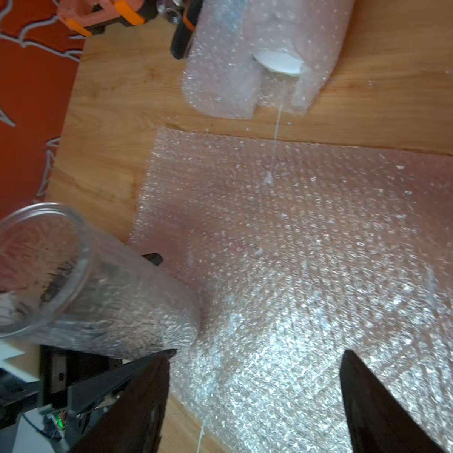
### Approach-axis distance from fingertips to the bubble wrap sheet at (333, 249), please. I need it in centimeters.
13.9 cm

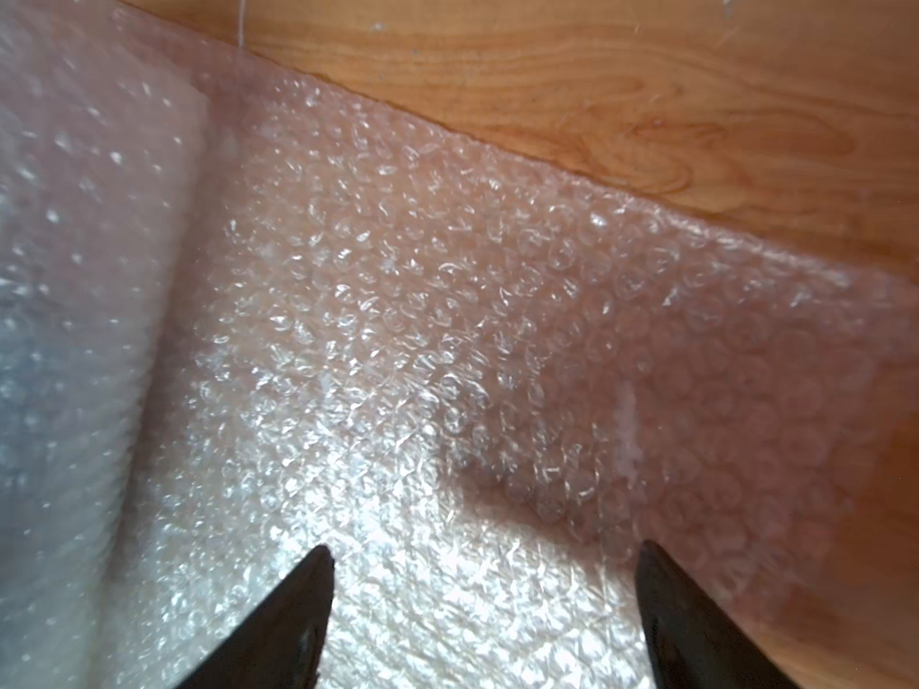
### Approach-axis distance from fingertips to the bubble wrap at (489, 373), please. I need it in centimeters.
4.6 cm

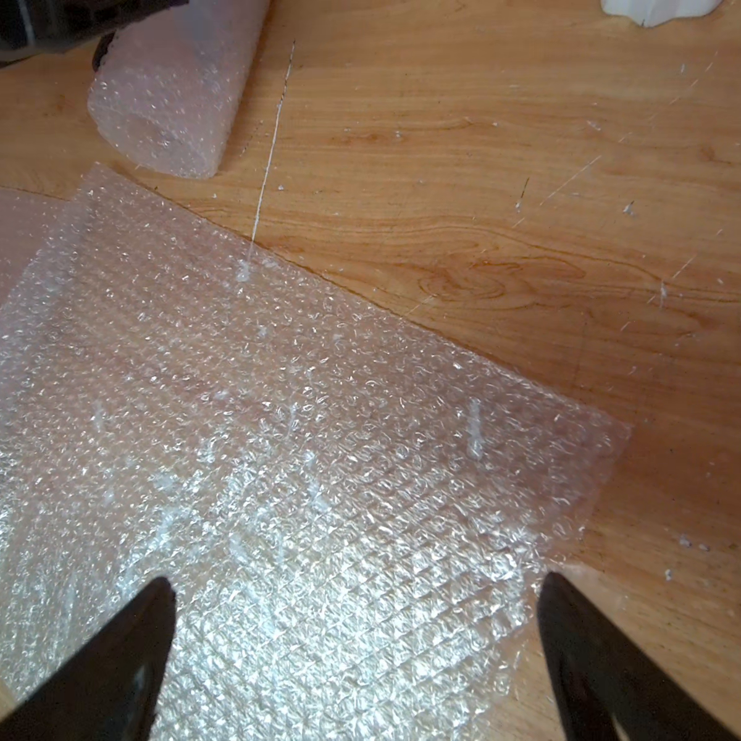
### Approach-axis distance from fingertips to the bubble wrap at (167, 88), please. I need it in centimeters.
24.5 cm

